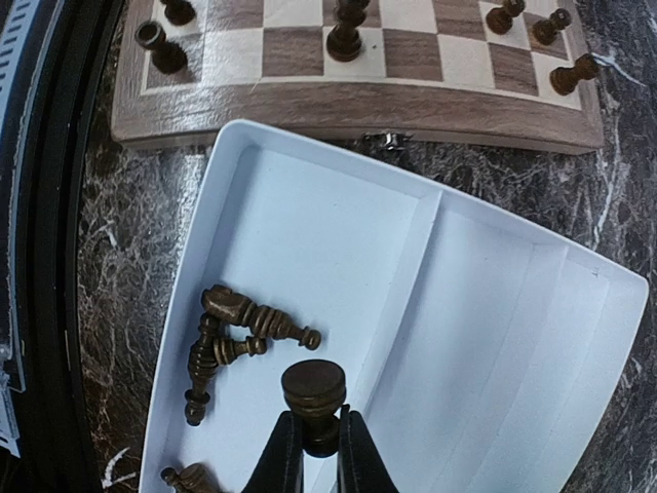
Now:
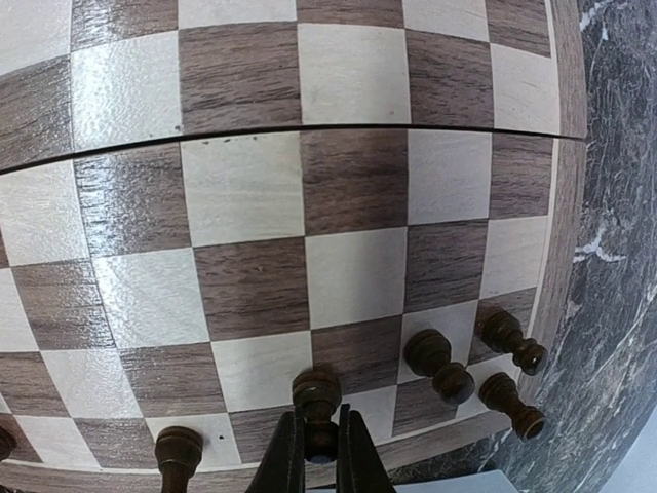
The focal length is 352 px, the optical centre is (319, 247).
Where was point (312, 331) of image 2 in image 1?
out of view
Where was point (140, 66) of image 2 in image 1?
out of view
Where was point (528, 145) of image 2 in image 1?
out of view
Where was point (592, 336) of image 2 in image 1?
[644, 143]
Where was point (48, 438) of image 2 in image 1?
[227, 49]
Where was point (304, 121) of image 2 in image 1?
out of view
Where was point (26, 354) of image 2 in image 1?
out of view
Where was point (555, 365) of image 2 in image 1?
[619, 152]
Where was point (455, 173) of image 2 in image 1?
out of view
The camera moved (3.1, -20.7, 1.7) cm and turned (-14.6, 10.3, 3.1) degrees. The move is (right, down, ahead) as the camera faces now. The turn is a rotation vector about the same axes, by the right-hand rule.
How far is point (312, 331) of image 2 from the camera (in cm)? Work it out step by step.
Match in image 1: out of view, so can't triangulate
Depth ≈ 10.5 cm
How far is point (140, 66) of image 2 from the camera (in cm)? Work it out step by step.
Match in image 1: out of view, so can't triangulate
Depth ≈ 7.3 cm
